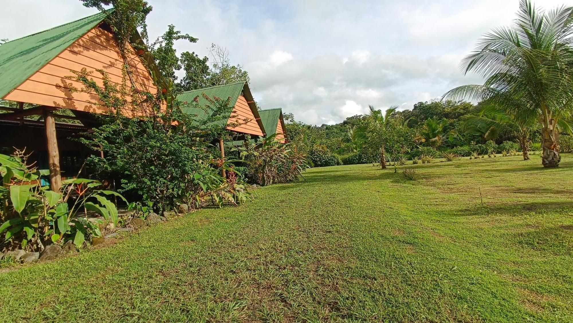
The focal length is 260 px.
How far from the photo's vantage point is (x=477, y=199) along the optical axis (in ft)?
19.3

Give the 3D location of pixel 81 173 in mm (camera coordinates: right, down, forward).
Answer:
(-7148, 435, 8992)

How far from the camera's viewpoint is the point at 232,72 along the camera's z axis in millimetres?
27234

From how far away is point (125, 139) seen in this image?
5.86 m

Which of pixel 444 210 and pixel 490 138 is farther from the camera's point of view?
pixel 490 138

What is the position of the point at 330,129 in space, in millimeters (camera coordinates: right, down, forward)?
(8208, -5923, 47750)

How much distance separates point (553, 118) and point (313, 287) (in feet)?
43.6

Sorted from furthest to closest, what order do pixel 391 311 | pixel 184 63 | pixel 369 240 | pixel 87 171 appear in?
pixel 184 63
pixel 87 171
pixel 369 240
pixel 391 311

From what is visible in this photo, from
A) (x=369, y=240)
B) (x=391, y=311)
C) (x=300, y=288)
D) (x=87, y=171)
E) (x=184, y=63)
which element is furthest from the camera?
(x=184, y=63)

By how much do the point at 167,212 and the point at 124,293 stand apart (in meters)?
3.73

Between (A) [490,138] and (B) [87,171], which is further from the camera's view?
(A) [490,138]

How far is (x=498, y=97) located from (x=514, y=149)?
16839mm

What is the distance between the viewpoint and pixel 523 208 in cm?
481

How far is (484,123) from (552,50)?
34.1 feet

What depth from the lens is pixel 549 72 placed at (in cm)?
887

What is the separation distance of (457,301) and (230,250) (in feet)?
8.90

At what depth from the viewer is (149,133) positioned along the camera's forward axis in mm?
5727

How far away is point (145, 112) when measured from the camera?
240 inches

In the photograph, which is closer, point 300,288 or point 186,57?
point 300,288

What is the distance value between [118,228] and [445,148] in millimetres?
30642

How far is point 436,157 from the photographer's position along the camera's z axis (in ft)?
77.6

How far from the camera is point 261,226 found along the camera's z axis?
483 cm

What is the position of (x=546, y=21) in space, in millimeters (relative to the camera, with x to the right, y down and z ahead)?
(9237, -4972, 9148)
